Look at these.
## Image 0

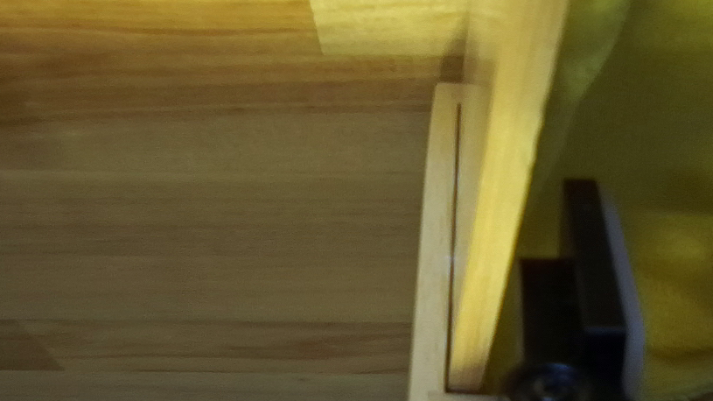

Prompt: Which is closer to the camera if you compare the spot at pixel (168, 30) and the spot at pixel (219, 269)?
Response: the spot at pixel (168, 30)

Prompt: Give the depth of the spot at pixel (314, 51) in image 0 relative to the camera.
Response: 0.217 m

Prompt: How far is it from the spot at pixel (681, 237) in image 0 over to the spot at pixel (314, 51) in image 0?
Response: 0.095 m

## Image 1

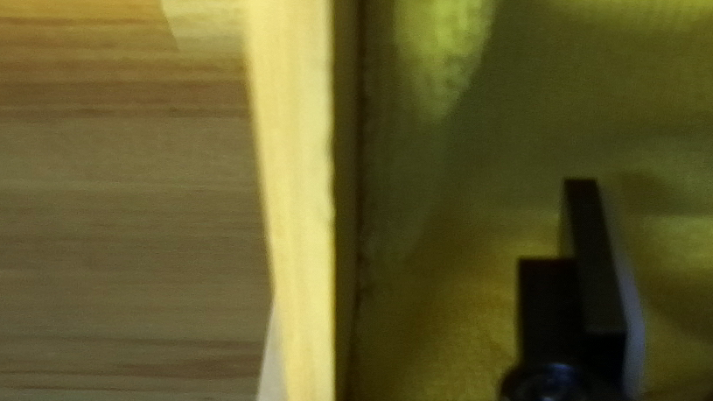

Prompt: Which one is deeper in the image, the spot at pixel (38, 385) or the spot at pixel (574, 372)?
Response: the spot at pixel (38, 385)

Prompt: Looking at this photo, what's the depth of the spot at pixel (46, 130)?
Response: 0.216 m

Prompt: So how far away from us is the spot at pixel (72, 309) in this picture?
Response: 0.294 m

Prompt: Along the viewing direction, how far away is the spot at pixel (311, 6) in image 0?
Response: 0.206 m

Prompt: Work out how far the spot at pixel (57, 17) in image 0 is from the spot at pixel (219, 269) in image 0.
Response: 0.112 m

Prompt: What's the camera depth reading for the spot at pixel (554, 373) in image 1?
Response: 0.102 m

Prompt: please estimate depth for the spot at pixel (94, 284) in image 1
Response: 0.279 m

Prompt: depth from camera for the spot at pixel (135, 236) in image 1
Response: 0.253 m

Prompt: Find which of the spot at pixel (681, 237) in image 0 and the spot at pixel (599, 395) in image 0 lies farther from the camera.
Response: the spot at pixel (681, 237) in image 0

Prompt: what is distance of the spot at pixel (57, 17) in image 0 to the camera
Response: 0.217 m

